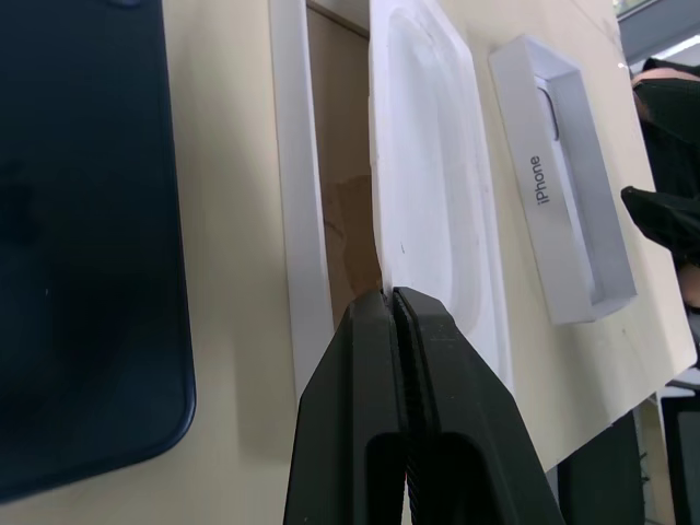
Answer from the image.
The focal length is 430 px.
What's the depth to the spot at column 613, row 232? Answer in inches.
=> The spot at column 613, row 232 sits about 12.4 inches away.
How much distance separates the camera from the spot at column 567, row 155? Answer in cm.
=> Close to 32.9 centimeters.
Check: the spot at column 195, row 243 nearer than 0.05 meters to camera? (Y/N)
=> N
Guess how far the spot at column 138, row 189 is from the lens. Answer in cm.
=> Somewhere near 11.6 centimeters.
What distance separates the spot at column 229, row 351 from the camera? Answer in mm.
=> I'd say 129 millimeters.
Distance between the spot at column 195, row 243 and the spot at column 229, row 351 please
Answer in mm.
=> Approximately 34 millimeters.
